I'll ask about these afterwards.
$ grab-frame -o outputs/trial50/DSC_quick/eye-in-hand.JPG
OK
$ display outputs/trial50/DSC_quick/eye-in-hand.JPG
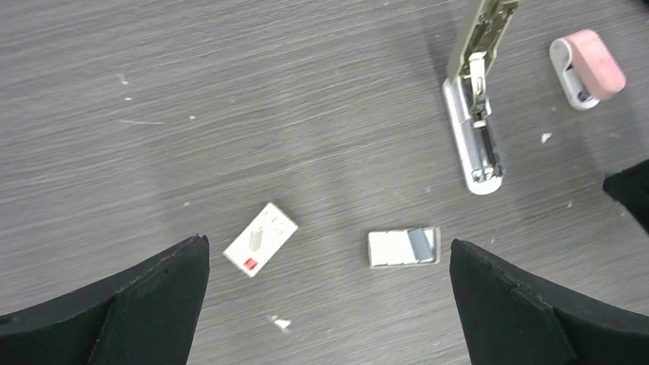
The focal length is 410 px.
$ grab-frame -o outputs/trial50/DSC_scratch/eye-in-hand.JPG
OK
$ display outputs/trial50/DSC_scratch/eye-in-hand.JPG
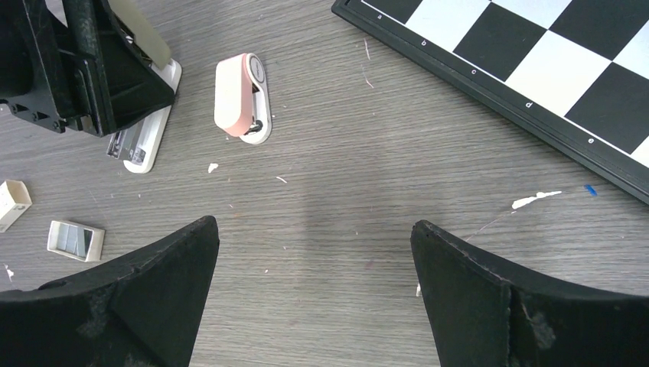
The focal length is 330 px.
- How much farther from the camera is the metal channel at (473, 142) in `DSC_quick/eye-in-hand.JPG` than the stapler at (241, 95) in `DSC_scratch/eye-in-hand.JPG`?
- 10.9 centimetres
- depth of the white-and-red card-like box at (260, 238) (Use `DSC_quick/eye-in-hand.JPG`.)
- 32.5 centimetres
